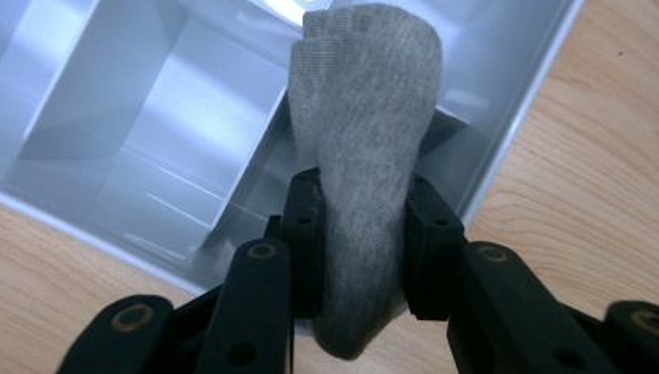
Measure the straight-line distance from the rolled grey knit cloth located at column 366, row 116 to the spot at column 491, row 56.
roughly 0.072 m

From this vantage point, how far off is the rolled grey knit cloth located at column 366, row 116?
roughly 0.083 m

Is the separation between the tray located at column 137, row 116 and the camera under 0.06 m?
no

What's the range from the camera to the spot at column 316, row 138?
roughly 0.096 m

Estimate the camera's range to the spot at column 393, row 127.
roughly 0.083 m

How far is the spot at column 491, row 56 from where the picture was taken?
roughly 0.125 m

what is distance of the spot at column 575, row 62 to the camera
roughly 0.176 m

